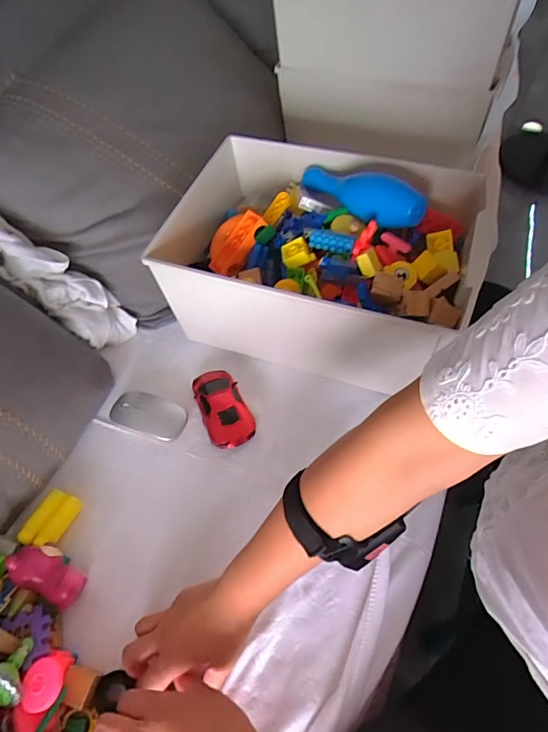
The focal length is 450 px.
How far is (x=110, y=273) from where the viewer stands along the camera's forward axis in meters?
0.70

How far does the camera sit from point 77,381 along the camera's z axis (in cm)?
60.9

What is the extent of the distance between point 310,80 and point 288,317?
22.48 inches

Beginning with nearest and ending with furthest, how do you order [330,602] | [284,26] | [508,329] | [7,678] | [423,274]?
[508,329] < [7,678] < [330,602] < [423,274] < [284,26]

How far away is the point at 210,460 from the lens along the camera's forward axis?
59.1cm

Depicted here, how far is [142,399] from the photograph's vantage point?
628 millimetres

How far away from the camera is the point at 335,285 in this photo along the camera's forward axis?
56.8cm

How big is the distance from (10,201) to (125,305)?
0.21m

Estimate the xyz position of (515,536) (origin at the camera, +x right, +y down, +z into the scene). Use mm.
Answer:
(218, 154, 405)

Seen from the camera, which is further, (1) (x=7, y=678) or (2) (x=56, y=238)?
(2) (x=56, y=238)

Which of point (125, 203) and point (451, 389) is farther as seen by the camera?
point (125, 203)

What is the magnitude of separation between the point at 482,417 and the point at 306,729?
0.36 m

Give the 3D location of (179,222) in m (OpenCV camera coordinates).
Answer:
(-0.142, -0.215, 0.672)

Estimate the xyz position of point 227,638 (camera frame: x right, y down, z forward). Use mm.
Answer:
(-43, 251, 413)

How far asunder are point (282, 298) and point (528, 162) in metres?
1.48

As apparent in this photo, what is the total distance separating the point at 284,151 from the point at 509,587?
632mm

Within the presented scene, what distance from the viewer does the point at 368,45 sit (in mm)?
783

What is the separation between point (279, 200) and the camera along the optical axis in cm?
66.4

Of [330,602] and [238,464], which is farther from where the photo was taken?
[238,464]

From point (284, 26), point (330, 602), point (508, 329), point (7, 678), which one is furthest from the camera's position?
point (284, 26)

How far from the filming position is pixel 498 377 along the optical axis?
26.2cm

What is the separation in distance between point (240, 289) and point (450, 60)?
733 mm

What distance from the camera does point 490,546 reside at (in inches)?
17.71
